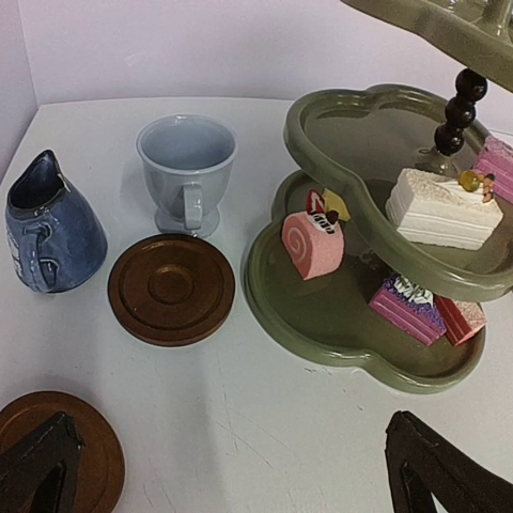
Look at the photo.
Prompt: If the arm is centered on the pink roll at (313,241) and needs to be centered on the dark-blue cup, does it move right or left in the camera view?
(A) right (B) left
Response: B

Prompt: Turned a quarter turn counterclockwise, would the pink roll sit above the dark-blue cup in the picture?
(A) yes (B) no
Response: A

